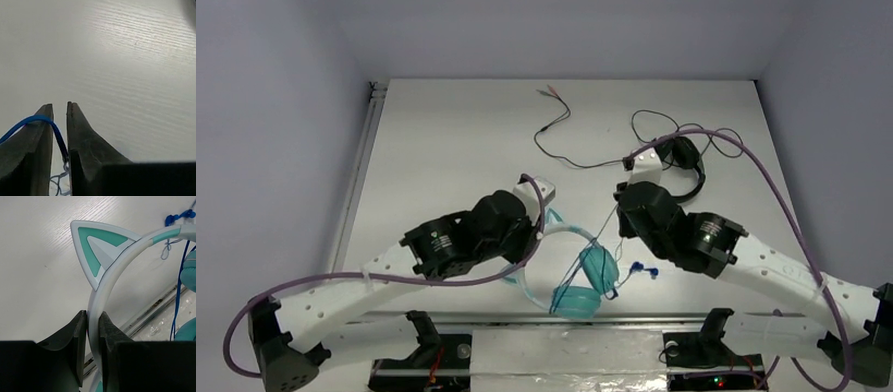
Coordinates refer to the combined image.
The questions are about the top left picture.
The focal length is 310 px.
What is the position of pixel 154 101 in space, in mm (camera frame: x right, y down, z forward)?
(63, 3, 351)

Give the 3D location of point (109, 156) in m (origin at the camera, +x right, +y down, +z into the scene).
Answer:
(0.003, 0.016, 0.085)

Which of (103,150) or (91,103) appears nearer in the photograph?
(103,150)

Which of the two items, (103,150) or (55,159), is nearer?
(103,150)

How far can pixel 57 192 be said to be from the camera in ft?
1.124

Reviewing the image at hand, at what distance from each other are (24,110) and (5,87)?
0.035m

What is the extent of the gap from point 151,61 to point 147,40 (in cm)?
2.5

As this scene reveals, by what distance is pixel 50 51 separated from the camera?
1.133 ft

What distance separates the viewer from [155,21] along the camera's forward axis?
35.4cm

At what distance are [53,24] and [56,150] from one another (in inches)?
5.67

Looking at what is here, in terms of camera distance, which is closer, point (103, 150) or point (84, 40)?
point (103, 150)

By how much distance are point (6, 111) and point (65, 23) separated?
12.2 centimetres

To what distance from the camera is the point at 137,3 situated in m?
0.353

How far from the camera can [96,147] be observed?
0.093 m

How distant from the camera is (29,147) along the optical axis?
0.091m

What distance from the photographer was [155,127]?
0.351 metres

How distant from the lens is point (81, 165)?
3.04 inches
